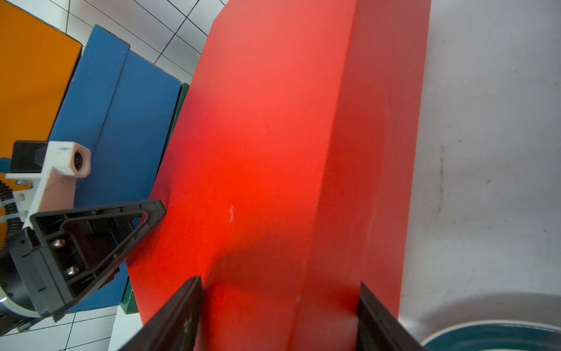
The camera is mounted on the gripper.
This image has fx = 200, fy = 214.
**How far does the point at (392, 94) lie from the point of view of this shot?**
0.106 m

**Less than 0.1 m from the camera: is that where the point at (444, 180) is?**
No

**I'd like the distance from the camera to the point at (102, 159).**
0.258 m

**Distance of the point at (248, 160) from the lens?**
0.107 m

